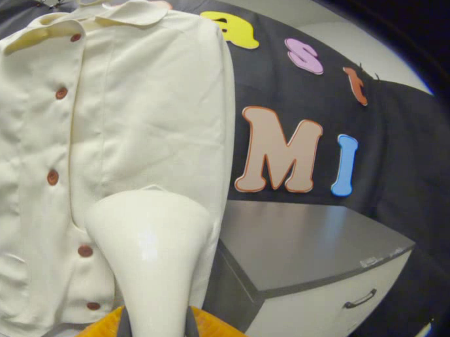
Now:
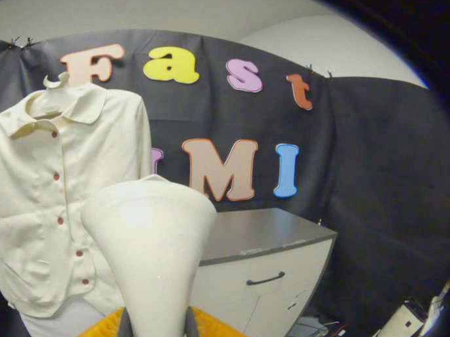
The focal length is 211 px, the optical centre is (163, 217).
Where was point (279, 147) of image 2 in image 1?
[340, 137]
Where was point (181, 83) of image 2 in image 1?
[240, 47]
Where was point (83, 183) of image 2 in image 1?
[113, 104]
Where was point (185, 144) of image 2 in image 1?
[246, 111]
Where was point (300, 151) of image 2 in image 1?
[359, 146]
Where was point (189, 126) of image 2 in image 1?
[251, 92]
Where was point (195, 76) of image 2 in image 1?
[255, 43]
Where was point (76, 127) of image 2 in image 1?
[117, 29]
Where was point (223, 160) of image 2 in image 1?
[286, 139]
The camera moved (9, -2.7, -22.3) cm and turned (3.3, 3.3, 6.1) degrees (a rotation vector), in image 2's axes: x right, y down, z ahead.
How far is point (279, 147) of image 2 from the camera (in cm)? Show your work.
In image 1: (340, 137)
Lens distortion: too large to triangulate
Estimated depth ≈ 82.9 cm
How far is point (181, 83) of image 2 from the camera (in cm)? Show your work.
In image 1: (240, 47)
Lens distortion: too large to triangulate
Estimated depth ≈ 69.6 cm
